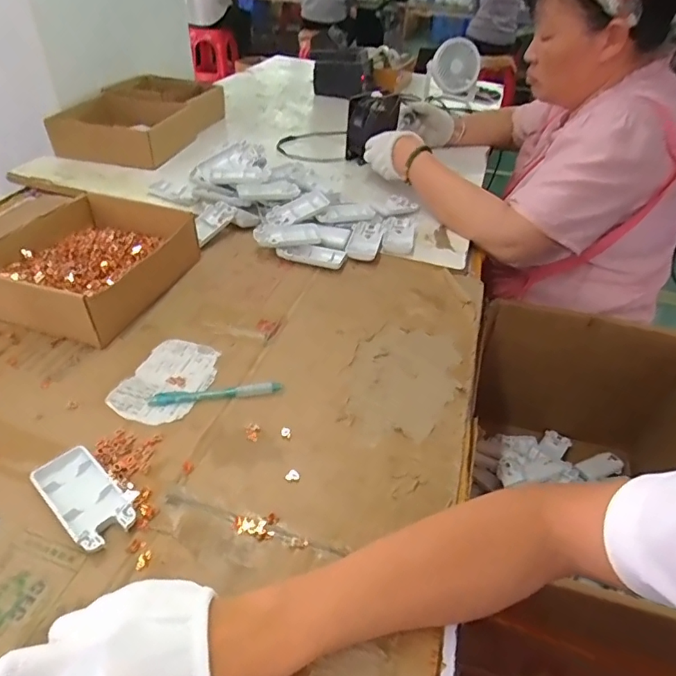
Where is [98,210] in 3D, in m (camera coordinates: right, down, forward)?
(-0.334, -0.178, 0.680)

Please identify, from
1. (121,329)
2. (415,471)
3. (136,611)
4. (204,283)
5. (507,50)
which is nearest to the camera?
(136,611)

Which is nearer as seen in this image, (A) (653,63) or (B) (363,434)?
(B) (363,434)

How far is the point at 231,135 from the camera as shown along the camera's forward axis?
1.15 meters

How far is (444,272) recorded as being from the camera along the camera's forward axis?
68.7cm

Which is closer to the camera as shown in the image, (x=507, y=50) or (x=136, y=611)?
(x=136, y=611)

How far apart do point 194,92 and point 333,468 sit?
3.242 feet

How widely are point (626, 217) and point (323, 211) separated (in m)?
0.46

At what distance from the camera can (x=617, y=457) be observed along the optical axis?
2.977 feet

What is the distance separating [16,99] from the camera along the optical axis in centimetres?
93.9

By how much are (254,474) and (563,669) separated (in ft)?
1.73

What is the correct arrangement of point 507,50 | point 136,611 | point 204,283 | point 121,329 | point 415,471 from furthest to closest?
point 507,50 > point 204,283 > point 121,329 > point 415,471 > point 136,611

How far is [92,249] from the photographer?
641 millimetres

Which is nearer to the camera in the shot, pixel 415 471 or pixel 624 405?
pixel 415 471

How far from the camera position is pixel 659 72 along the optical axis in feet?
2.33

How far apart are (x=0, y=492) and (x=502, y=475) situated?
2.295 ft

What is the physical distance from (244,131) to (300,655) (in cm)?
116.2

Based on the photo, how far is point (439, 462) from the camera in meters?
0.45

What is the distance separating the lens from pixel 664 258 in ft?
2.70

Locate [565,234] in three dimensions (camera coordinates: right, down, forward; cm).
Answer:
(33.6, -15.3, 72.0)

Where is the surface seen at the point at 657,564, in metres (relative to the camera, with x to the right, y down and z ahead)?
(0.185, 0.131, 0.282)

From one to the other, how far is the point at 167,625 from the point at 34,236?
1.713 ft

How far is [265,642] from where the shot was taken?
0.29 m
